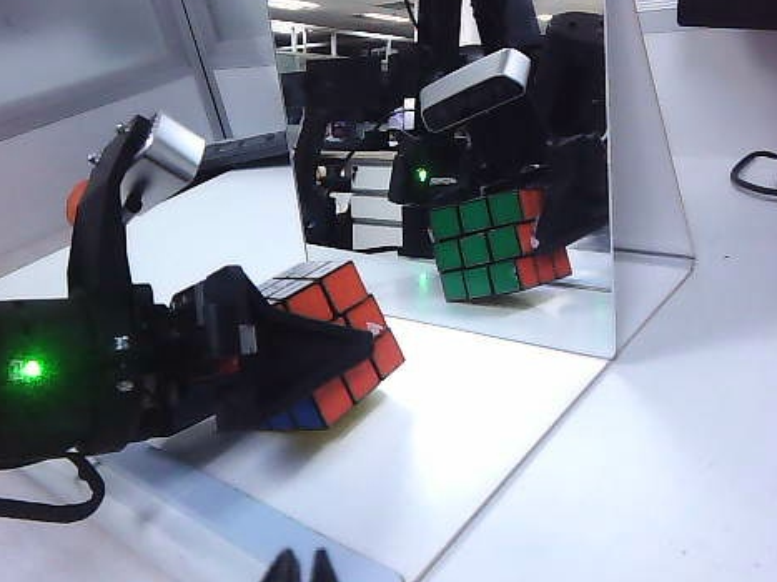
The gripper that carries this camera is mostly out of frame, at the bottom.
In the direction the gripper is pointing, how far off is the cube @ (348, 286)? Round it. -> approximately 22 cm
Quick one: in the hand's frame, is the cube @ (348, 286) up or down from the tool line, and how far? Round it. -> down by 10 cm
